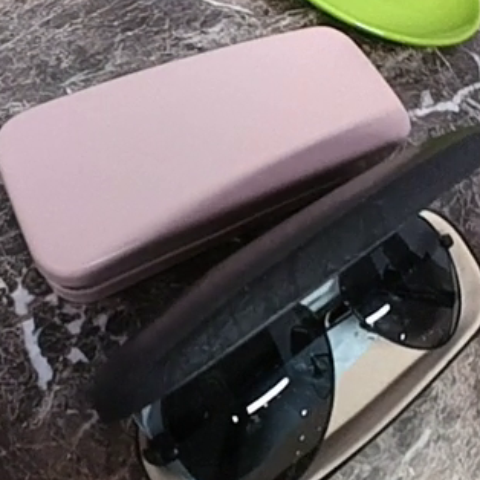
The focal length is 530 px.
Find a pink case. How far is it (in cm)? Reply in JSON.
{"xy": [127, 173], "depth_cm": 17.4}
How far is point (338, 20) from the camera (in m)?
0.272
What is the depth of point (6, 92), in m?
0.211
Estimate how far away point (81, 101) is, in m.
0.181
